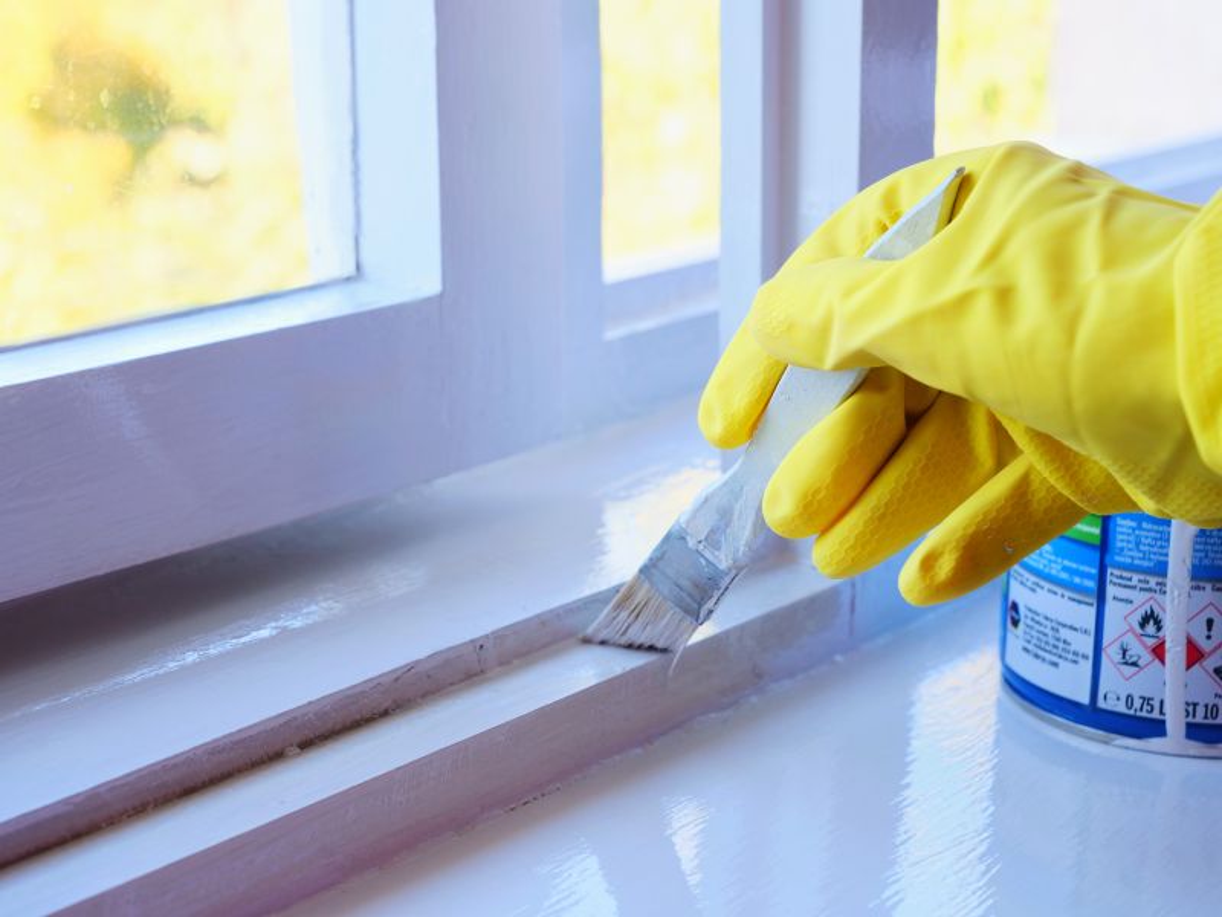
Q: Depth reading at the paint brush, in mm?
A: 774mm
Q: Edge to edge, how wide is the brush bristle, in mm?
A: 35mm
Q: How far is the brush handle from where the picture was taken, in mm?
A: 748mm
